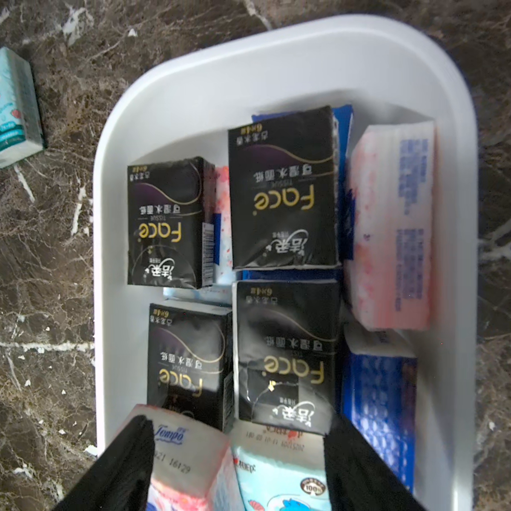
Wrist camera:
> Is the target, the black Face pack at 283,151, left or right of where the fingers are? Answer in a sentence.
Horizontally, the black Face pack at 283,151 is offset from the gripper to the right.
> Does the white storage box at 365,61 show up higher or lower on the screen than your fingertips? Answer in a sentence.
In the photo, the white storage box at 365,61 appears higher than the fingertips.
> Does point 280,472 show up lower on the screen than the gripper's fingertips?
Yes.
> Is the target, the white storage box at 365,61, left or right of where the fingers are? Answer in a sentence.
Horizontally, the white storage box at 365,61 is offset from the gripper to the right.
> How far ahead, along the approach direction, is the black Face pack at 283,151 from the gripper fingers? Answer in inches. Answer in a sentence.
In the gripper's forward direction, the gap from the tips to the black Face pack at 283,151 measures 3 inches.
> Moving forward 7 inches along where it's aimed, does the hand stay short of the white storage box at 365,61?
No.
